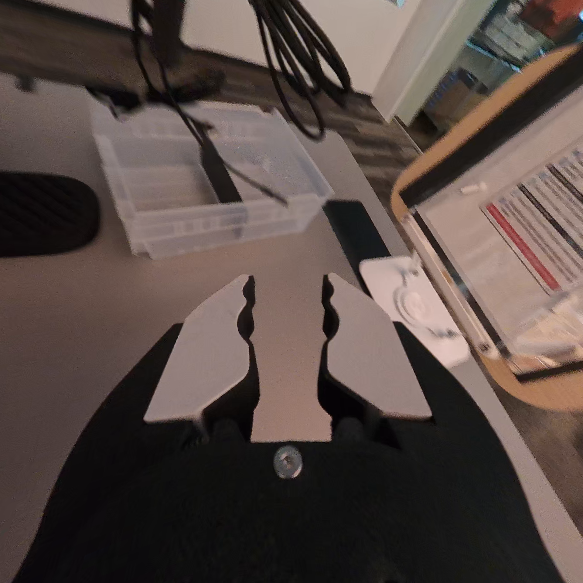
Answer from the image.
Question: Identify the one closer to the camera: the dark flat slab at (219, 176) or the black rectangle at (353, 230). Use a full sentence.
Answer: Comparing the dark flat slab at (219, 176) and the black rectangle at (353, 230), the smaller distance from the camera belongs to the dark flat slab.

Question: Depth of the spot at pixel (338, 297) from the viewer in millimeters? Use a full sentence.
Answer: Looking through the camera, the spot at pixel (338, 297) is about 107mm away.

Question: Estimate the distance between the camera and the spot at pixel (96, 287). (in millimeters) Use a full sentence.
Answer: The camera is separated from the spot at pixel (96, 287) by 307mm.

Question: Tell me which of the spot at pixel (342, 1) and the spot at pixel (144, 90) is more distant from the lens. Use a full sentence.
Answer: As for the spot at pixel (342, 1) and the spot at pixel (144, 90), the farther away is the spot at pixel (342, 1).

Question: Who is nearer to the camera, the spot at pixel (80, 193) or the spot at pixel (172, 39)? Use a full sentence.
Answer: Looking at the spot at pixel (80, 193) and the spot at pixel (172, 39), what sits nearer the lens is the spot at pixel (172, 39).

